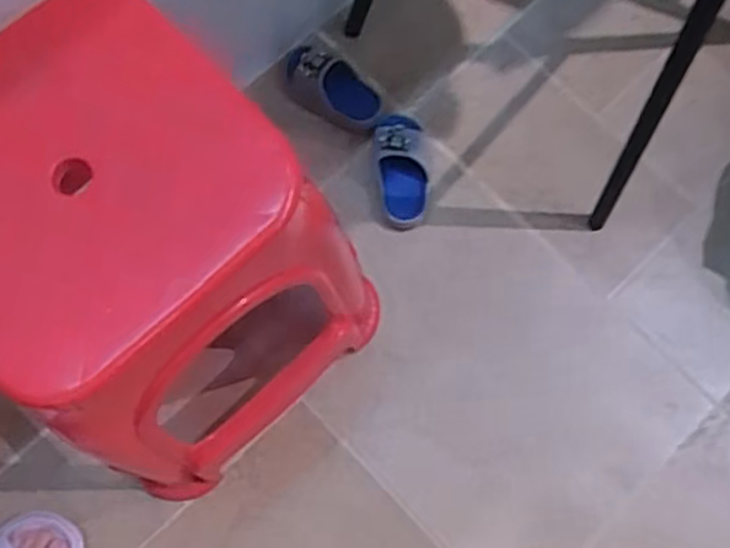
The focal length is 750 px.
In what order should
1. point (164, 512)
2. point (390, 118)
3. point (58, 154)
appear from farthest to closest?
point (390, 118)
point (164, 512)
point (58, 154)

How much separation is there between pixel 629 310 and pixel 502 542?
14.24 inches

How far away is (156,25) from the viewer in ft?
2.12

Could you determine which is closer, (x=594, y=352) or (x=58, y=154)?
(x=58, y=154)

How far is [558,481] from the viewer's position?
3.263 ft

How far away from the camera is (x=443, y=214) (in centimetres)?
108.2

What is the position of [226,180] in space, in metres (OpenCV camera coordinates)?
(-0.113, -0.077, 0.617)

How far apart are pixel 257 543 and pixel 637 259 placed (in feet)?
2.13

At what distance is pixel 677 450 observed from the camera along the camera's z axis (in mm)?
1004

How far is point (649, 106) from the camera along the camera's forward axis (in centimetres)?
79.4

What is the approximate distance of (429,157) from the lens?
1098mm

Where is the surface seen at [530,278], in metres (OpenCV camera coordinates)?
(0.235, 0.006, 1.074)

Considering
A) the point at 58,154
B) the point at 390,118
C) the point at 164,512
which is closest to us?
the point at 58,154

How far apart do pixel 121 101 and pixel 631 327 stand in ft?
2.45

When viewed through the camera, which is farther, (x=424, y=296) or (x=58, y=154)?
(x=424, y=296)

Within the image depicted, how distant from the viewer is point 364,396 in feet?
3.40

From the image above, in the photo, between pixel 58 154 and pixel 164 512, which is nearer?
pixel 58 154

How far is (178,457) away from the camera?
82.9 centimetres

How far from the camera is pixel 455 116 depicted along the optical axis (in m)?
1.10

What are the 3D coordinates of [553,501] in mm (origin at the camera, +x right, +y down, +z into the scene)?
(246, 297, 984)

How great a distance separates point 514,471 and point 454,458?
81 mm

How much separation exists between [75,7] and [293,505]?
0.66 metres

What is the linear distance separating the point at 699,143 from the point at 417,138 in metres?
0.40
